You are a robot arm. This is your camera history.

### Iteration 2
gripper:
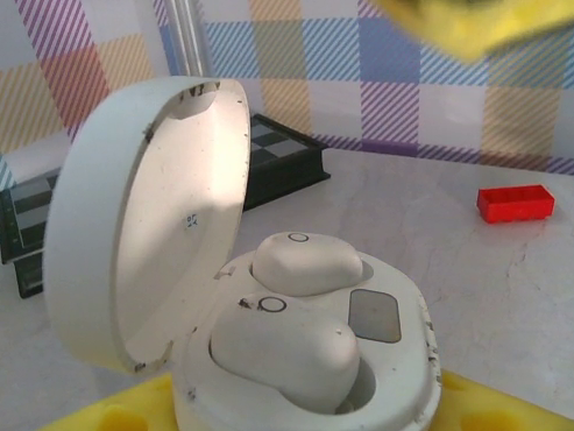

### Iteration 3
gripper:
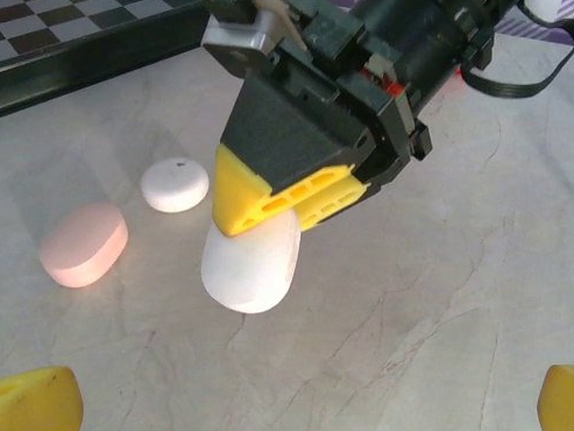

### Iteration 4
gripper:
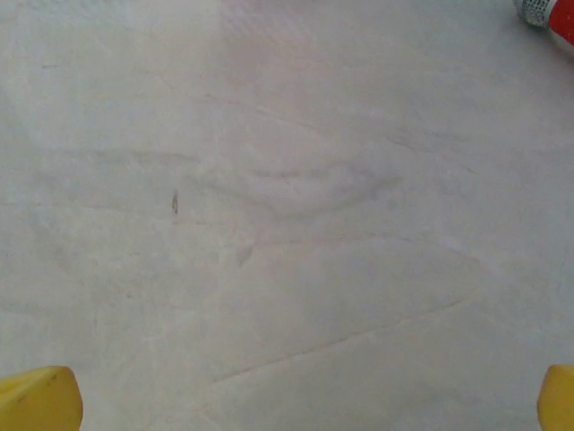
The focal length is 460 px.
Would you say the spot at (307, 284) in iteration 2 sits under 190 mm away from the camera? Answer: Yes
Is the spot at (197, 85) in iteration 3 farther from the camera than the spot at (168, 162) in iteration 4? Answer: Yes
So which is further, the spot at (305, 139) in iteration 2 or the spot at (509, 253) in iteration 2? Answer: The spot at (305, 139) in iteration 2
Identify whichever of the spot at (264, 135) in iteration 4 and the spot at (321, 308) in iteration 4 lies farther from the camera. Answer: The spot at (264, 135) in iteration 4
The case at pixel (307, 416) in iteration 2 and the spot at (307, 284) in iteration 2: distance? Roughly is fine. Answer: Roughly 27 mm
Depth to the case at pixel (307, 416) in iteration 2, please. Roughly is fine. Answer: Roughly 54 mm
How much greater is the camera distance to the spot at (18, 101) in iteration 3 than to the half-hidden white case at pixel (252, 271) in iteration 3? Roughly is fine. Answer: Roughly 232 mm
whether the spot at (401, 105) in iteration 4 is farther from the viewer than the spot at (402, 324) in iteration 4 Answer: Yes
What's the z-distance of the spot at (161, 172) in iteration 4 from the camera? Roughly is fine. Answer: Roughly 218 mm
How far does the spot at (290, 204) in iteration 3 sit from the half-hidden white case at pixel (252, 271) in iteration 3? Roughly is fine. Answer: Roughly 34 mm
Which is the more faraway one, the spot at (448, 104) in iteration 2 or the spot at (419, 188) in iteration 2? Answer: The spot at (448, 104) in iteration 2
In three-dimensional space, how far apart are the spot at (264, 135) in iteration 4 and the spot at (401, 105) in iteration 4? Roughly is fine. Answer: Roughly 82 mm
